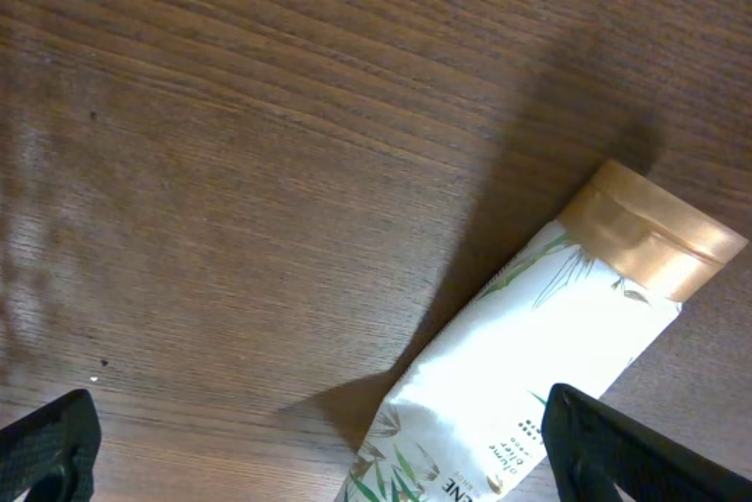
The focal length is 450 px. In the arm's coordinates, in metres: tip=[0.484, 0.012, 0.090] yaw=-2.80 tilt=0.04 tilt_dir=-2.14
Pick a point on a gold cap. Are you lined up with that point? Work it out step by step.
Gold cap: pixel (664, 244)
Where the gripper would land: (314, 237)
Gap right in the image ≈ 0.105 m
Gap up in the image ≈ 0.018 m
Image right, in the arm's axes = (cos(yaw), sin(yaw)) = (cos(-2.80), sin(-2.80)) = (-0.942, -0.335)
Image up, in the arm's axes = (-sin(yaw), cos(yaw)) = (0.335, -0.942)
Move = gap right × image right + gap up × image up = 0.105 × (-0.942, -0.335) + 0.018 × (0.335, -0.942) = (-0.093, -0.052) m
New position = tip + move = (0.484, 0.012) + (-0.093, -0.052) = (0.391, -0.040) m
Length of the move = √((-0.093)² + (-0.052)²) = 0.107 m
Lined up (within 0.02 m)? 0.107 ≥ 0.02, so no
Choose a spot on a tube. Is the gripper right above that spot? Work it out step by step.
Tube: pixel (563, 320)
Where the gripper would land: (314, 237)
Gap right in the image ≈ 0.085 m
Gap up in the image ≈ -0.014 m
Image right, in the arm's axes = (cos(yaw), sin(yaw)) = (cos(-2.80), sin(-2.80)) = (-0.942, -0.335)
Image up, in the arm's axes = (-sin(yaw), cos(yaw)) = (0.335, -0.942)
Move = gap right × image right + gap up × image up = 0.085 × (-0.942, -0.335) + (-0.014) × (0.335, -0.942) = (-0.085, -0.015) m
New position = tip + move = (0.484, 0.012) + (-0.085, -0.015) = (0.399, -0.003) m
Length of the move = √((-0.085)² + (-0.015)²) = 0.086 m
Lined up (within 0.02 m)? 0.086 ≥ 0.02, so no
